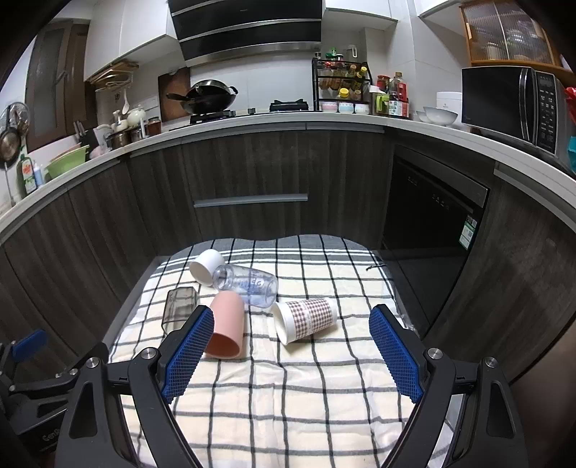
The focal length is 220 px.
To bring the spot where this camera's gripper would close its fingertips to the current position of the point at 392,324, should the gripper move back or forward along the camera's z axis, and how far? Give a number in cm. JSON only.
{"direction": "back", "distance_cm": 4.0}

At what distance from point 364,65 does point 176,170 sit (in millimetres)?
1218

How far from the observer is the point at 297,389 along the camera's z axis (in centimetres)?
27.9

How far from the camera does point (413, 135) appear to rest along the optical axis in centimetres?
67.1

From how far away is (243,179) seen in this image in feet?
3.298

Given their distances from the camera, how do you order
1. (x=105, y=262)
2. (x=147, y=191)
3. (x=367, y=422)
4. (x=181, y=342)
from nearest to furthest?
1. (x=181, y=342)
2. (x=367, y=422)
3. (x=105, y=262)
4. (x=147, y=191)

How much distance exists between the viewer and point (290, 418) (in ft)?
0.786

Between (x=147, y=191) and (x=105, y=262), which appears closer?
(x=105, y=262)

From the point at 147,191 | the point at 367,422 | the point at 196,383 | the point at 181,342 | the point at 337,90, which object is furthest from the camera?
the point at 337,90

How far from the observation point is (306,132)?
0.877 m

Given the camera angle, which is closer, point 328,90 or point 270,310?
point 270,310

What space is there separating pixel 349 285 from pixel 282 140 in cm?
72.6

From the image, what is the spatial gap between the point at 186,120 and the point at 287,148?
0.946 meters

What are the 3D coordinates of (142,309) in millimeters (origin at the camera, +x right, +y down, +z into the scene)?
(-338, 139, 407)

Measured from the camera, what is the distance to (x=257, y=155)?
93.8cm

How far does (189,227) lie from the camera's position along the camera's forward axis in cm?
114.9

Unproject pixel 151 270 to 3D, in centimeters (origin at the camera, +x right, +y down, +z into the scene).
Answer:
(-90.0, 14.3, 121.8)

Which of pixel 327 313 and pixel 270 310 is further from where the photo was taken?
pixel 270 310

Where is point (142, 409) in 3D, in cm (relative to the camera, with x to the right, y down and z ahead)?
(-4.4, 4.8, 4.1)

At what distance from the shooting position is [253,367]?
312 millimetres

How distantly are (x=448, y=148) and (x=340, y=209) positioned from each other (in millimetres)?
647

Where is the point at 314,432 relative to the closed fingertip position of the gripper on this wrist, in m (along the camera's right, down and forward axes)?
(0.030, 0.211, 0.090)

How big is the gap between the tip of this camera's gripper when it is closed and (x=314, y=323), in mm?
225

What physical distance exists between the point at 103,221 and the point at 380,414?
1.230 meters

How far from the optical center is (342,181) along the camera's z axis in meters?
1.001

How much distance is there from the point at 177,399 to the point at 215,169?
0.962 meters

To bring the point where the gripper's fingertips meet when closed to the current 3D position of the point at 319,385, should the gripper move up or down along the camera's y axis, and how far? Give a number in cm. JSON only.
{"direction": "down", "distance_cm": 16.8}
